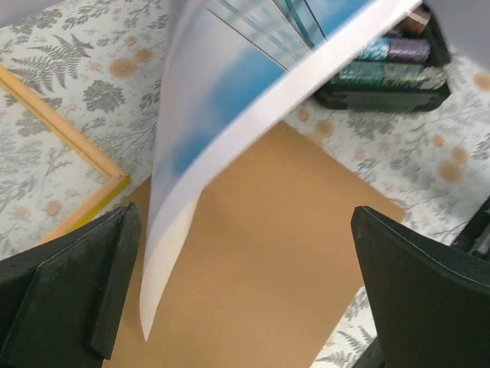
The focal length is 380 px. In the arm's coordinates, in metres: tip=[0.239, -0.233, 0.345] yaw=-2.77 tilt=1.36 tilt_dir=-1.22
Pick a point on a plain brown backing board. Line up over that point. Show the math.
Plain brown backing board: pixel (266, 281)
Spot straight below the gripper: (217, 308)
Gap right in the picture ≈ 0.059 m
Gap up in the picture ≈ 0.032 m
Picture right, in the arm's axes = (cos(yaw), sin(yaw)) = (cos(-2.77), sin(-2.77)) = (-0.932, -0.363)
Picture up, in the arm's axes = (-sin(yaw), cos(yaw)) = (0.363, -0.932)
Move = gap right × picture right + gap up × picture up = 0.059 × (-0.932, -0.363) + 0.032 × (0.363, -0.932) = (-0.043, -0.051) m
New position = tip + move = (0.239, -0.233) + (-0.043, -0.051) = (0.196, -0.284) m
Distance to move = √((-0.043)² + (-0.051)²) = 0.067 m
Already lined up (within 0.02 m)? 0.067 ≥ 0.02, so no
